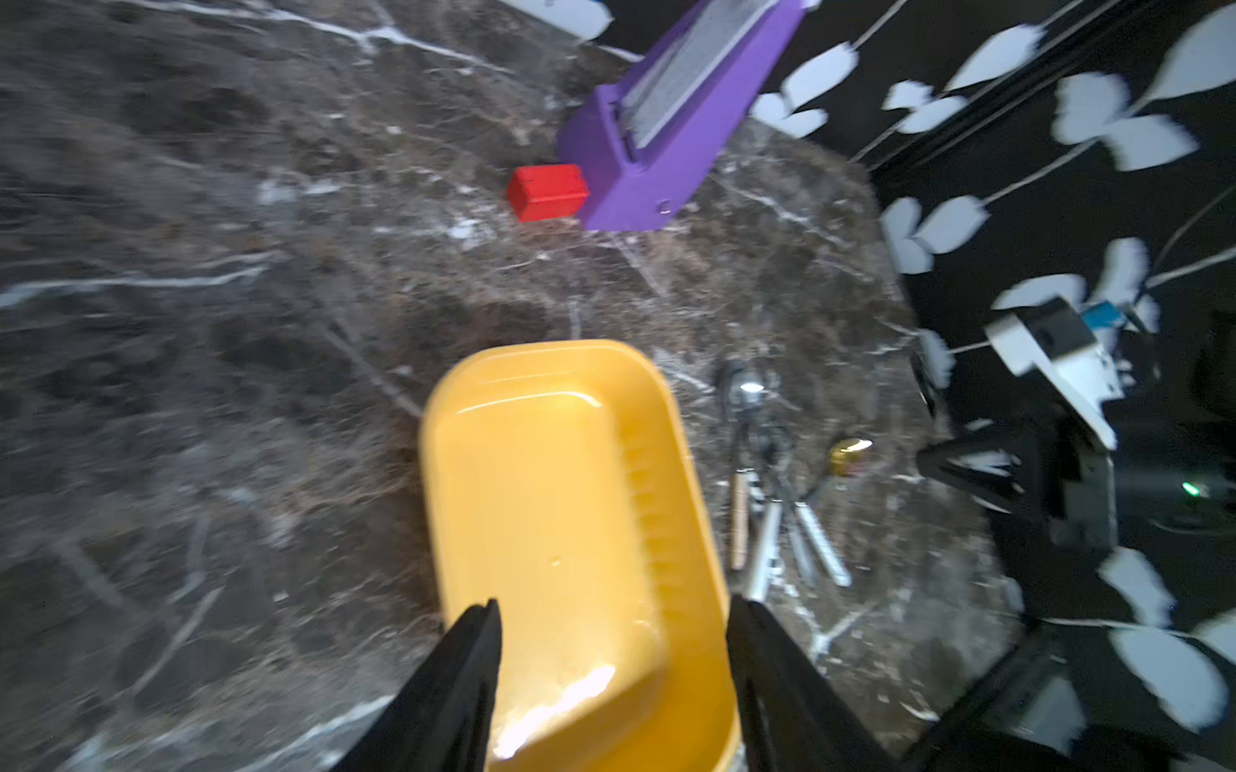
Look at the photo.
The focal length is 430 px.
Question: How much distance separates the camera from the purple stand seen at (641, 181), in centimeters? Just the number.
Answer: 35.2

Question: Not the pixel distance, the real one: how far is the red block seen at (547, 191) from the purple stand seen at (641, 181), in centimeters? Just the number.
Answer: 7.7

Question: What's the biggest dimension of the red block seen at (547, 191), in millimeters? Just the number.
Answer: 64

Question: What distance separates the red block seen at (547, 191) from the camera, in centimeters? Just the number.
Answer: 33.7

